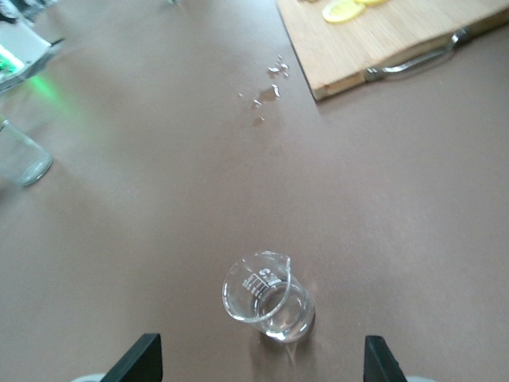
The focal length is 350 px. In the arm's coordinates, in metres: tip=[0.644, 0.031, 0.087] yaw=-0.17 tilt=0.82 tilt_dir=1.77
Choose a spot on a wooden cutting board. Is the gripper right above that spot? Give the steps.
Wooden cutting board: pixel (395, 30)
Where the gripper would land: (322, 379)
Offset right in the image ≈ 0.123 m
Offset up in the image ≈ 0.365 m
Image right, in the arm's axes = (cos(yaw), sin(yaw)) = (cos(-0.17), sin(-0.17)) = (0.986, -0.169)
Image up, in the arm's axes = (-sin(yaw), cos(yaw)) = (0.169, 0.986)
Move = offset right × image right + offset up × image up = 0.123 × (0.986, -0.169) + 0.365 × (0.169, 0.986) = (0.183, 0.339) m
New position = tip + move = (0.644, 0.031) + (0.183, 0.339) = (0.827, 0.370) m
Distance to move = √(0.183² + 0.339²) = 0.385 m
Lined up (within 0.02 m)? 0.385 ≥ 0.02, so no
